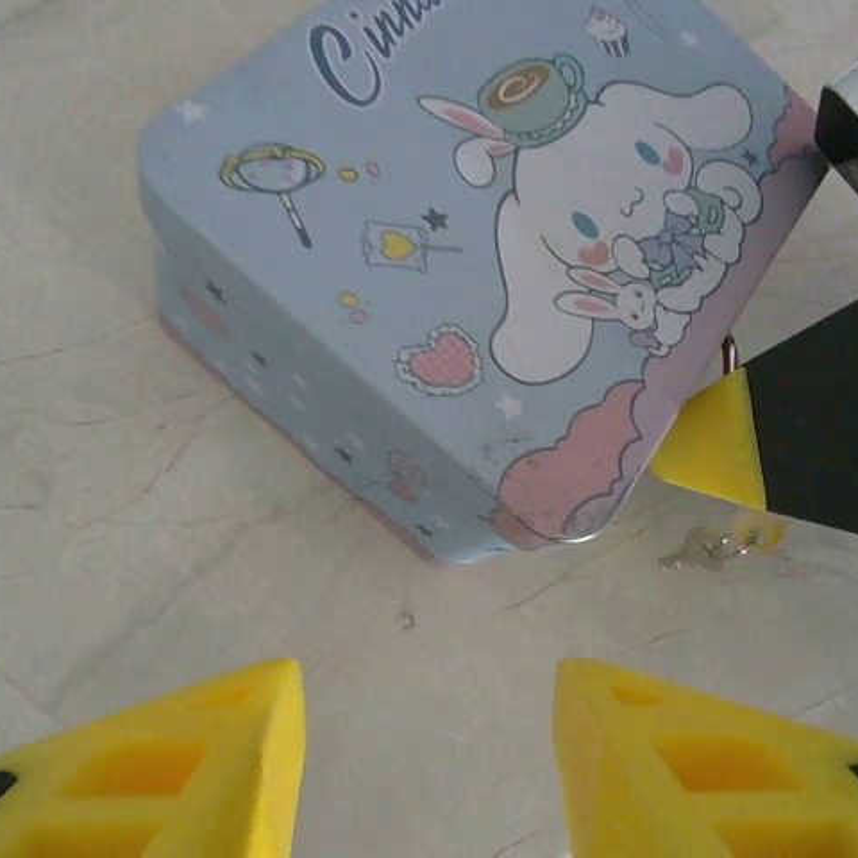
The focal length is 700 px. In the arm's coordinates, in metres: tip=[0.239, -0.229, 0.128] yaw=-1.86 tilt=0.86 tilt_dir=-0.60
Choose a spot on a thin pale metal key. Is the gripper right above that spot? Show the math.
Thin pale metal key: pixel (719, 547)
Going straight down, the gripper lands at: (289, 694)
Offset right in the image ~ 0.149 m
Offset up in the image ~ 0.047 m
Image right, in the arm's axes = (cos(yaw), sin(yaw)) = (cos(-1.86), sin(-1.86)) = (-0.285, -0.958)
Image up, in the arm's axes = (-sin(yaw), cos(yaw)) = (0.958, -0.285)
Move = offset right * image right + offset up * image up = 0.149 * (-0.285, -0.958) + 0.047 * (0.958, -0.285) = (0.003, -0.156) m
Goal = tip + move = (0.239, -0.229) + (0.003, -0.156) = (0.242, -0.385) m
Distance to move = sqrt(0.003**2 + (-0.156)**2) = 0.156 m
Lined up (within 0.02 m)? 0.156 >= 0.02, so no
